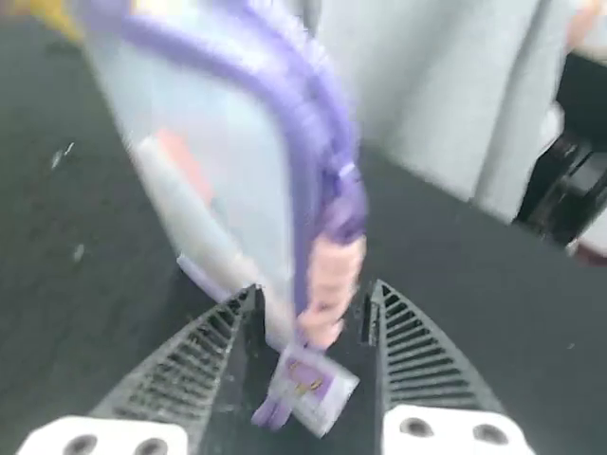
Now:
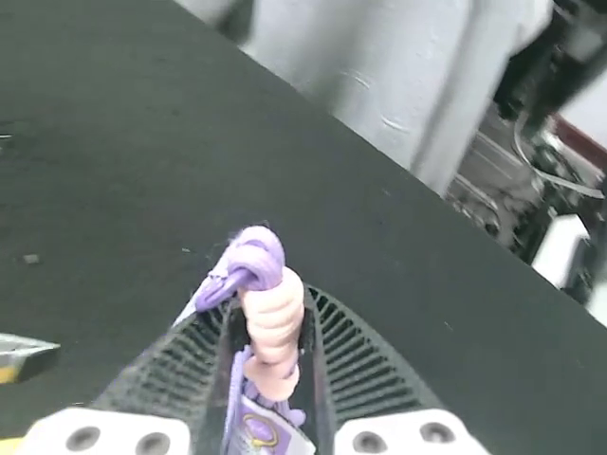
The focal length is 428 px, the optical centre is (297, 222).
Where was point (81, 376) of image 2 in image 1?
[107, 381]
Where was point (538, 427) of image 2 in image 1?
out of view
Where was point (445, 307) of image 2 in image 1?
[565, 328]
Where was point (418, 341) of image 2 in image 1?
[544, 365]
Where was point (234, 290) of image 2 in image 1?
moved
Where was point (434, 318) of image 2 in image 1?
[556, 339]
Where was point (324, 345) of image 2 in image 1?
on the gripper
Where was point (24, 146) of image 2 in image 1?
[76, 155]
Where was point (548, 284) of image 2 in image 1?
out of view
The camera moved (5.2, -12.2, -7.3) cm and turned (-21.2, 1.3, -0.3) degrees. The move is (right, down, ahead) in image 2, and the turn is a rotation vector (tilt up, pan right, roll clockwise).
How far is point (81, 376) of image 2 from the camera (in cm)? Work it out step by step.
Same point in image 1: (107, 381)
Lens distortion: small
Corrected for the turn = (107, 381) rotated by (21.2, -1.3, 0.3) degrees = (107, 216)
Parallax in y = 216 - 376 = -160 px
Pixels from centre = 216 - 222 = -6 px
Depth = (focal length * move down - pixels from centre * move ahead) / parallax = (428 * (-12.2) - (-6) * (-7.3)) / (-160) = (-5221.6 - 43.8) / (-160) = -5265.4 / (-160) = 32.9 cm
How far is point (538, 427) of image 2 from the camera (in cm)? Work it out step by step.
Same point in image 1: out of view, so can't triangulate
Depth: about 37.0 cm
